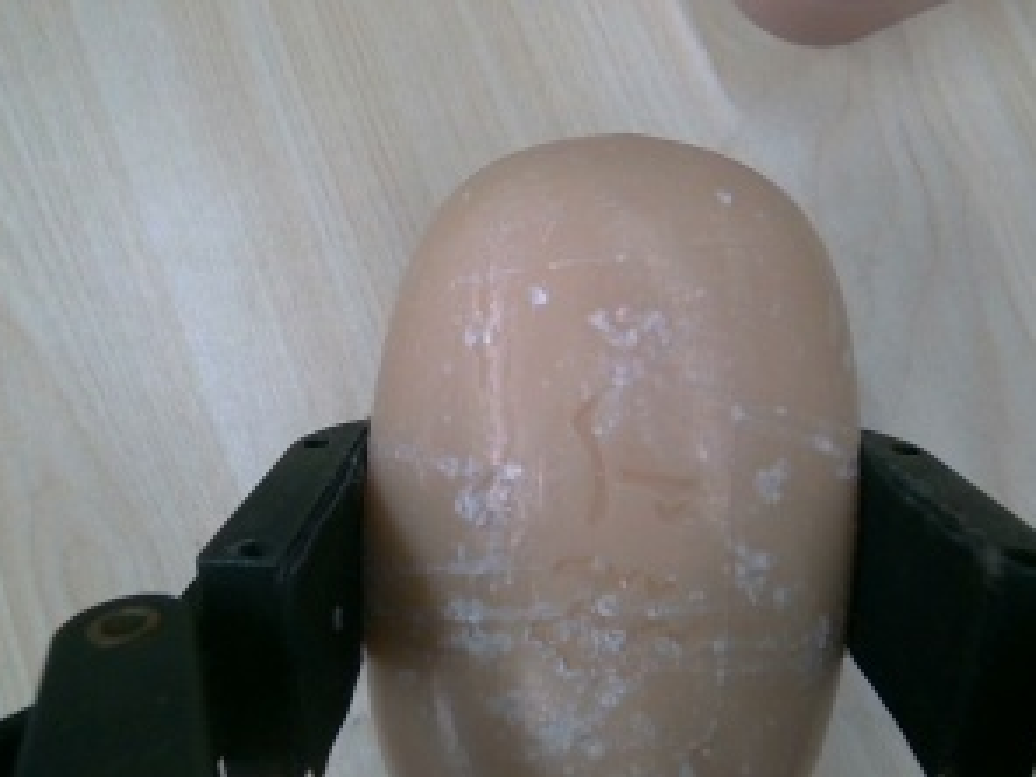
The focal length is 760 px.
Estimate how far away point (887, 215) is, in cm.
15.5
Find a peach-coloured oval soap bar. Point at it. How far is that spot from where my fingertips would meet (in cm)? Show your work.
Where the fingertips would meet: pixel (584, 460), depth ≈ 11.2 cm
Peach-coloured oval soap bar: pixel (614, 425), depth ≈ 7.3 cm
Ahead = object depth - fingertip depth = 7.3 - 11.2 = -3.9 cm
Right of the fingertips ≈ 0.0 cm
Down from the fingertips ≈ -0.6 cm
Straight-line distance = √(ahead² + right² + down²) = √((-3.9)² + 0.0² + (-0.6)²) = 3.9 cm
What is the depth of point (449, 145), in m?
0.159
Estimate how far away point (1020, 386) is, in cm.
15.2
